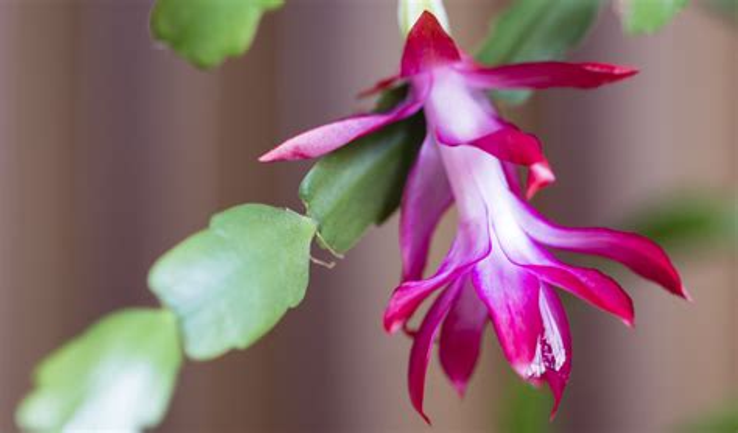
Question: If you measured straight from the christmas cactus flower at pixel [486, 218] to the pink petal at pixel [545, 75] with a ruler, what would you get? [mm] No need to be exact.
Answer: 27 mm.

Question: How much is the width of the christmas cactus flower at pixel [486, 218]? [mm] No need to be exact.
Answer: 49 mm.

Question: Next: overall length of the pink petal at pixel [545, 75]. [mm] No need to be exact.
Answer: 29 mm.

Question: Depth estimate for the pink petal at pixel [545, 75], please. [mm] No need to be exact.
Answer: 273 mm.

